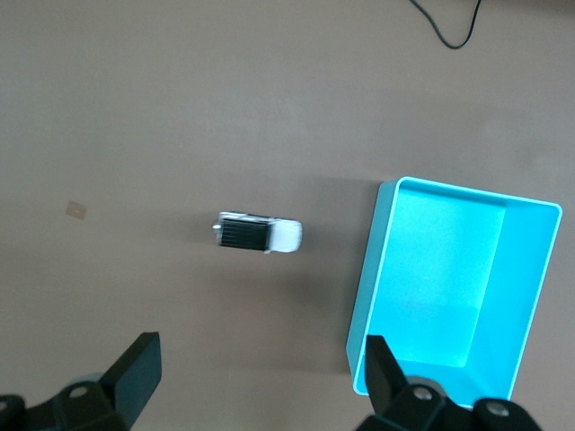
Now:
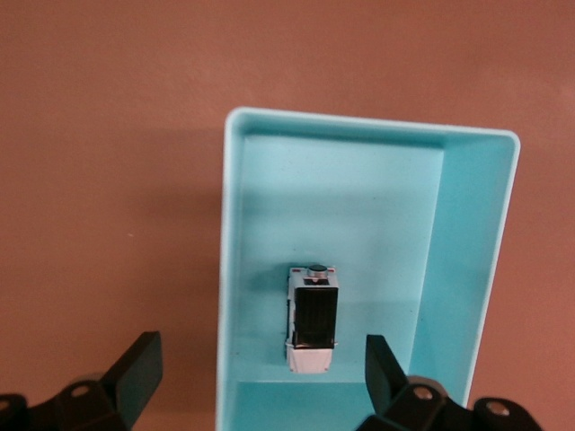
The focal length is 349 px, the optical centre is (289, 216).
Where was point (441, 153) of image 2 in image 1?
[504, 210]
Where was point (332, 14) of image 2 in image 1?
[444, 118]
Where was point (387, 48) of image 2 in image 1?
[475, 141]
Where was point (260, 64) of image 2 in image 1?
[396, 143]
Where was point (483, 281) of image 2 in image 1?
[532, 294]
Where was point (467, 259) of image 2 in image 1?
[520, 281]
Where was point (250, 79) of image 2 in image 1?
[388, 152]
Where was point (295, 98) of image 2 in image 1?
[414, 166]
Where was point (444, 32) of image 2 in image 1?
[512, 134]
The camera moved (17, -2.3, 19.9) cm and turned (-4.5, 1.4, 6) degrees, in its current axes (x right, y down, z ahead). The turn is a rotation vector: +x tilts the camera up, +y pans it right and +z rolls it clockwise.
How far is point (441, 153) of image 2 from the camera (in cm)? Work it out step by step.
In image 1: (504, 210)
Lens distortion: small
With the camera's turn undone = (504, 210) rotated by (4.5, -1.4, -6) degrees = (491, 161)
Disparity in x = 491 − 441 = 50 px
Pixels from centre = 491 − 289 = 202 px
Depth = (focal length × move right − pixels from centre × move ahead) ÷ disparity = (349 × 17 − 202 × 19.9) ÷ 50 = (5933 − 4019.8) ÷ 50 = 1913.2 ÷ 50 = 38.3 cm
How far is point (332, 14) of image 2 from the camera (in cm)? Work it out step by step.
In image 1: (444, 118)
Lens distortion: small
With the camera's turn undone = (444, 118) rotated by (4.5, -1.4, -6) degrees = (425, 73)
Disparity in x = 425 − 332 = 93 px
Pixels from centre = 425 − 289 = 136 px
Depth = (focal length × move right − pixels from centre × move ahead) ÷ disparity = (349 × 17 − 136 × 19.9) ÷ 93 = (5933 − 2706.4) ÷ 93 = 3226.6 ÷ 93 = 34.7 cm
